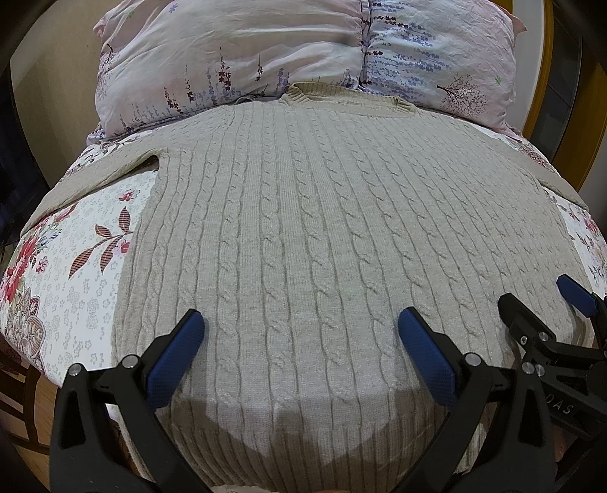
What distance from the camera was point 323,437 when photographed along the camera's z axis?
0.07 metres

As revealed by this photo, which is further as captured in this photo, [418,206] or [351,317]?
[418,206]

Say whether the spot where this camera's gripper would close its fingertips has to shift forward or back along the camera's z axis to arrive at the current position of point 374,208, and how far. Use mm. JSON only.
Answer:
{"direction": "forward", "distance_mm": 22}

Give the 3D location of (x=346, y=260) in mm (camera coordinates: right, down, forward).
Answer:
(25, 7, 125)

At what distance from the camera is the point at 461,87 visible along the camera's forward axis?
0.31 m

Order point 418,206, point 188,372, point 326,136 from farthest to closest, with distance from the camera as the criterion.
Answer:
point 326,136 > point 418,206 > point 188,372

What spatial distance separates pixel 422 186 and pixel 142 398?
0.22 m

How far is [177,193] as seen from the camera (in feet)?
0.54

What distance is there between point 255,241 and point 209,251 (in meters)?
0.03

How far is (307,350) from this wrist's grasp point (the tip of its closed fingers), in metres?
0.04

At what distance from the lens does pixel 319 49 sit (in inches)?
10.96

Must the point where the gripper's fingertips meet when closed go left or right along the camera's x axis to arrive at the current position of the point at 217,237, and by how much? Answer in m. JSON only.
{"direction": "left", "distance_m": 0.051}

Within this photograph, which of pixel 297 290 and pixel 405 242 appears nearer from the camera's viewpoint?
pixel 297 290

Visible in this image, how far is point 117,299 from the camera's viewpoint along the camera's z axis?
0.10 metres

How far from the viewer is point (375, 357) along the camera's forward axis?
92 mm

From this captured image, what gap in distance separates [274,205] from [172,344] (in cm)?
10.8

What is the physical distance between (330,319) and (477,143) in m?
0.37

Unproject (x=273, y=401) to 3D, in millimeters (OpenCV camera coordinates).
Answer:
(-12, 64, 80)

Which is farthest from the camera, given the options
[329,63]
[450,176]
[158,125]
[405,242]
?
[158,125]

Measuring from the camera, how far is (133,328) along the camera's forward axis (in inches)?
3.70

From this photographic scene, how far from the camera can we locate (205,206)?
0.15m

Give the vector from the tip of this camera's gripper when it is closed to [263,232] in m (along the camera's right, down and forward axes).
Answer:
(-0.023, -0.044, 0.008)

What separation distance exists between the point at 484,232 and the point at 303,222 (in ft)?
0.47

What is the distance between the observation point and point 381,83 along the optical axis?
0.34 m

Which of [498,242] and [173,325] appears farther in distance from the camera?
[498,242]

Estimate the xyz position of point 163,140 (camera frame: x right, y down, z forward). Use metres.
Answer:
(-0.188, -0.146, 0.252)
